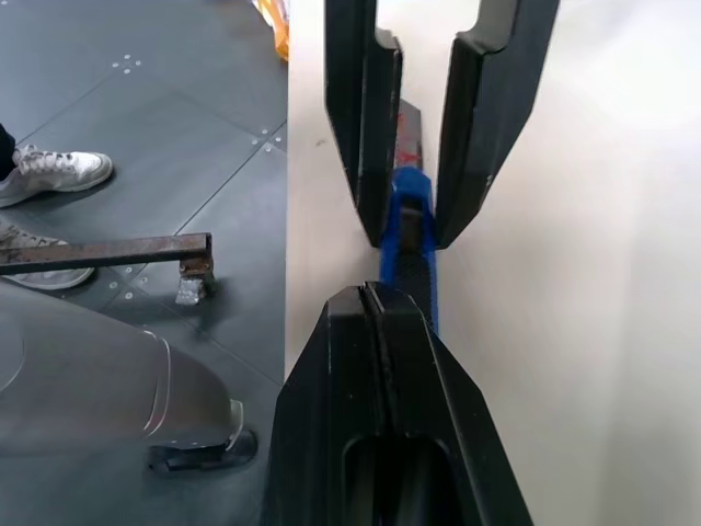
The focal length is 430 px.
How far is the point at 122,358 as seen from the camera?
284 millimetres

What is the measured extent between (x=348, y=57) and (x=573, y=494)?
4.10 inches

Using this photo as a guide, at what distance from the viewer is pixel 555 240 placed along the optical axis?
125 mm

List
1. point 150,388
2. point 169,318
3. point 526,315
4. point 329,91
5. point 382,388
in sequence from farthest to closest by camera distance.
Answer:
point 169,318 > point 150,388 > point 526,315 > point 329,91 > point 382,388

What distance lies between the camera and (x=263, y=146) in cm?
106.3

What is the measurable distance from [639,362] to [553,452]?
3.5cm

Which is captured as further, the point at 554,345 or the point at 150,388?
the point at 150,388

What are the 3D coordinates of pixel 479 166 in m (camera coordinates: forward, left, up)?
(0.089, -0.029, 0.020)

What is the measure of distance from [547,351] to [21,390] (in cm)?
24.6

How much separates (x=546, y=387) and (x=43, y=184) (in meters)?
1.04

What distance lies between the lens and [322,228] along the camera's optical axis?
124 mm

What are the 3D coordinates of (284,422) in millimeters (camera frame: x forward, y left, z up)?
(61, 8, -23)

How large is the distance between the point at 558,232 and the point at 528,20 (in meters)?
0.07

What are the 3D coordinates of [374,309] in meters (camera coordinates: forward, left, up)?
(0.076, -0.006, -0.008)

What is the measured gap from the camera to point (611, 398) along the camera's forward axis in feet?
0.35

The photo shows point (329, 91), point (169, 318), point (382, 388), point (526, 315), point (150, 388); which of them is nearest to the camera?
point (382, 388)

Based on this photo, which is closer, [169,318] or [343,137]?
[343,137]

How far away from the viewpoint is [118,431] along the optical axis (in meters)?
0.29

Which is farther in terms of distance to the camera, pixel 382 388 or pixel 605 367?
pixel 605 367

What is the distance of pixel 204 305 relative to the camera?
872mm

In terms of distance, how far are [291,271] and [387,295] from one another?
41 mm

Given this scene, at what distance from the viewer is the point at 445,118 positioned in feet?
0.29

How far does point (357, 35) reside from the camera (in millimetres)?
76
